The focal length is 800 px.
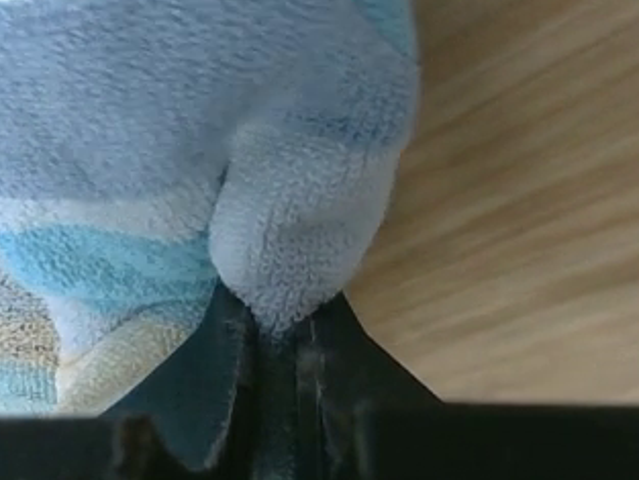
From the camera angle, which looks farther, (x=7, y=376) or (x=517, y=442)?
(x=7, y=376)

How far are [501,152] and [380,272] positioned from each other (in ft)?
0.118

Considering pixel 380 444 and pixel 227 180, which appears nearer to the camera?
pixel 380 444

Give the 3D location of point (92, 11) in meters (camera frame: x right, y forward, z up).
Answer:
(-0.029, 0.100, 0.029)

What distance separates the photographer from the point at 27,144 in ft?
0.374

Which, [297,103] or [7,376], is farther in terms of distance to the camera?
[7,376]

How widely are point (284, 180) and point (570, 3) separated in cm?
4.8

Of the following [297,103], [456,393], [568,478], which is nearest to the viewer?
[568,478]

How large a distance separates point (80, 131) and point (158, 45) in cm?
1.8

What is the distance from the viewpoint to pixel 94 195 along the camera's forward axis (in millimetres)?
116

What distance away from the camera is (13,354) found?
0.543 feet

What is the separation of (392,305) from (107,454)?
12.4cm

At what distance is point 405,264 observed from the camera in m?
0.149

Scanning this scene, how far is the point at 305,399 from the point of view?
8.9cm

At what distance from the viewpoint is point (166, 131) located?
4.24 inches

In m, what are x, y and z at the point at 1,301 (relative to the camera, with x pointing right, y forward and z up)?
(-0.064, 0.161, -0.012)

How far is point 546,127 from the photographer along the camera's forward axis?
0.123 metres

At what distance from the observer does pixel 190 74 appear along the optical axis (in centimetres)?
10.3

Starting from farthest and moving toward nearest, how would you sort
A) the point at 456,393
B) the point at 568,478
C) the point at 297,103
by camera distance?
the point at 456,393 > the point at 297,103 > the point at 568,478

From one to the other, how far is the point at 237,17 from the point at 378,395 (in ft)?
0.161

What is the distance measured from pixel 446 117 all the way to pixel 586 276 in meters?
0.035

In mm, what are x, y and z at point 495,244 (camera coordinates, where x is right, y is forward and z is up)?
(30, 138, -1)

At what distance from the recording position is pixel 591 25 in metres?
0.113
